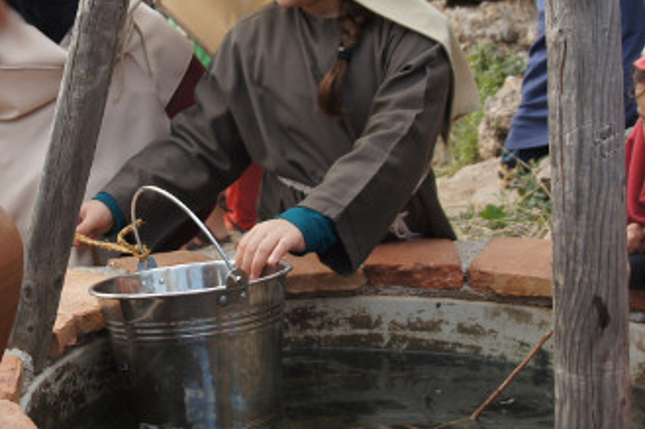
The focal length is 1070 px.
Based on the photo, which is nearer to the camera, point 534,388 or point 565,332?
point 565,332

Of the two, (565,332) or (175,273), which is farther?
(175,273)

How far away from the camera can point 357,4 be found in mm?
3193

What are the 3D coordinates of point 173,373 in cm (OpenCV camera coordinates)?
(-37, 39, 265)

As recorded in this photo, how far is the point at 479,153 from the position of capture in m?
6.54

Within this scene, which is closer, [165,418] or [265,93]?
[165,418]

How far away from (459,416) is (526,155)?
2577 millimetres

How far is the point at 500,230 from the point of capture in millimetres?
4957

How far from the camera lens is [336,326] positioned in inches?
134

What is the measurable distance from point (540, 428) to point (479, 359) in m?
0.43

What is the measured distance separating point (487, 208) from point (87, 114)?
292 cm

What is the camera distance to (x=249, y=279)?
260cm

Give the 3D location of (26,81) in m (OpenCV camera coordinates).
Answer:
(-0.98, -0.44, 3.43)

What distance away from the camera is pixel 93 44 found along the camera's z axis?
2.50 m

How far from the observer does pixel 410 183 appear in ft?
9.81

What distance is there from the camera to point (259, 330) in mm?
2667

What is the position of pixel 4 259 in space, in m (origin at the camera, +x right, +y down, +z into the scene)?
(-0.58, 0.09, 1.92)

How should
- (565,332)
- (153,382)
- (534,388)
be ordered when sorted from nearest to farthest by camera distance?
(565,332)
(153,382)
(534,388)

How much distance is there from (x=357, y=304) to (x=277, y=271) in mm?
747

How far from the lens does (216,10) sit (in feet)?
12.2

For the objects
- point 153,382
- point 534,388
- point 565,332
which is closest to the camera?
point 565,332

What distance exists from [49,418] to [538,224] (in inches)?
105

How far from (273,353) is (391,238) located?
101 centimetres
